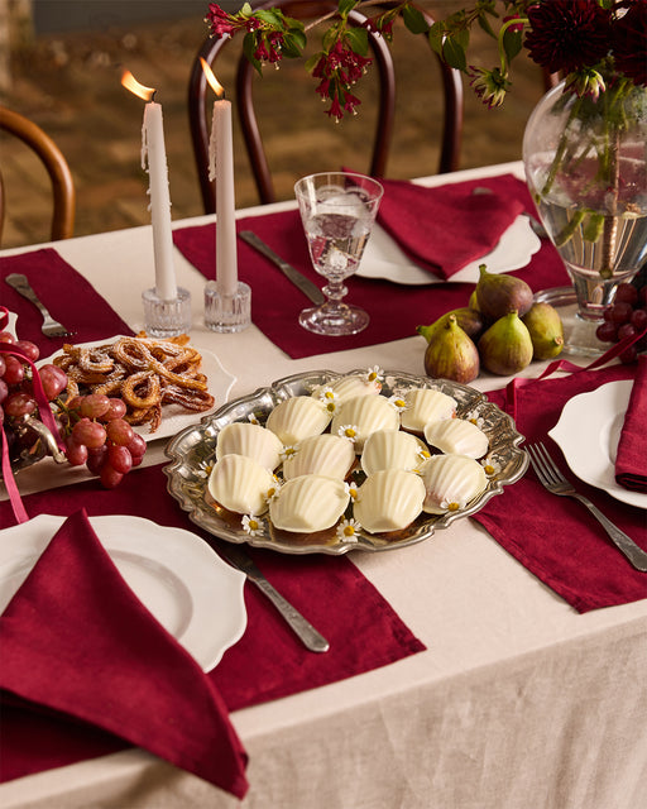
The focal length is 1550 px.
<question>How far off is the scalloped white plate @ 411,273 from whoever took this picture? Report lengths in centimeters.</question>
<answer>Somewhere near 179.0 centimeters.</answer>
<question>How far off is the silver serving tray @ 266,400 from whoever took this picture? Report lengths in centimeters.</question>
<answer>Somewhere near 149.3 centimeters.</answer>
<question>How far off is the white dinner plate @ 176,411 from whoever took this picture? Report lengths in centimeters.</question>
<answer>Somewhere near 150.7 centimeters.</answer>
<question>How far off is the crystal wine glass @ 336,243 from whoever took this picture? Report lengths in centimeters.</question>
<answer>Somewhere near 163.9 centimeters.</answer>
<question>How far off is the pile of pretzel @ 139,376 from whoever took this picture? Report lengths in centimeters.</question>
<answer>Somewhere near 149.7 centimeters.</answer>
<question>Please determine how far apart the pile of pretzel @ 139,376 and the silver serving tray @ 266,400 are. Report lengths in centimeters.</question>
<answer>Around 12.5 centimeters, point to point.</answer>
